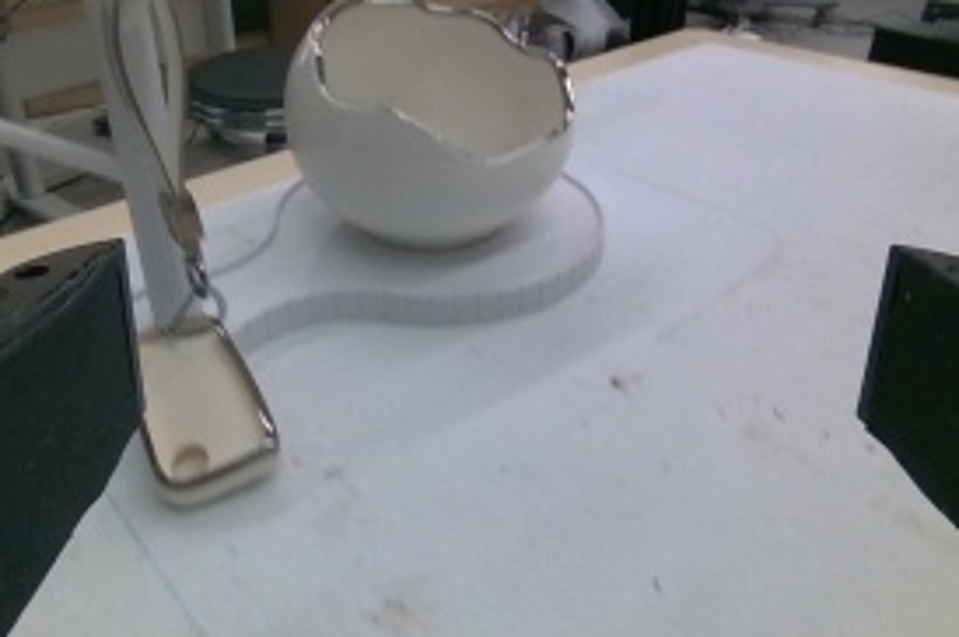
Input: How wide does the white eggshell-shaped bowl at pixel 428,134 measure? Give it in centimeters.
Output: about 12 cm
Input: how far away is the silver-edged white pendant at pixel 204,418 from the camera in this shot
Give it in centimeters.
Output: about 27 cm
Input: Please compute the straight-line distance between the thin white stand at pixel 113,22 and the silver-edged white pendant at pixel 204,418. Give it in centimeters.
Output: about 14 cm
